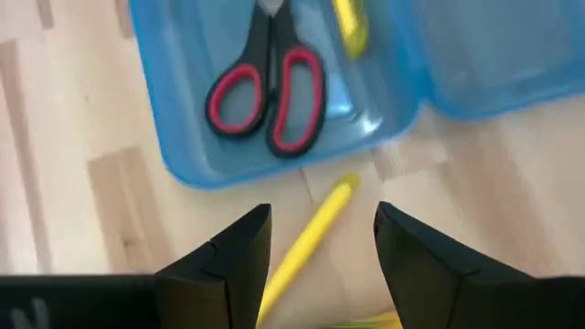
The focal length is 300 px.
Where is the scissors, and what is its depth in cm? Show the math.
Position in the image: (271, 31)
Endpoints: (237, 59), (325, 105)
Span in pixels = √((325 − 237)² + (105 − 59)²) = 99 px
Physical span ≈ 6.5 cm
Distance from the camera = focal length × physical span ÷ span in pixels = 300 × 6.5 ÷ 99 = 19.7 cm
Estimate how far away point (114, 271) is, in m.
0.187
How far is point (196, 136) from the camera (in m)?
0.188
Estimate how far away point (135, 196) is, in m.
0.192
